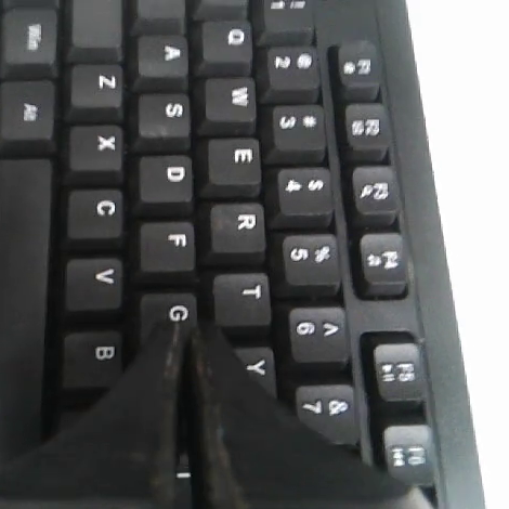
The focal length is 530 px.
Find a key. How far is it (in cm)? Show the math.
Position in the image: (24, 125)
Edges: (24, 82), (24, 154)
Size in pixels = 154 - 82 = 72 px
Physical size ~ 2.1 cm
Depth = focal length * physical size / size in pixels = 530 * 2.1 / 72 = 15.5 cm
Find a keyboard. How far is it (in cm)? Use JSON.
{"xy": [147, 161], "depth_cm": 14.8}
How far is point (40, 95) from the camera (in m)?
0.15
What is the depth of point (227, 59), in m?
0.16
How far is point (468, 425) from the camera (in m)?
0.13
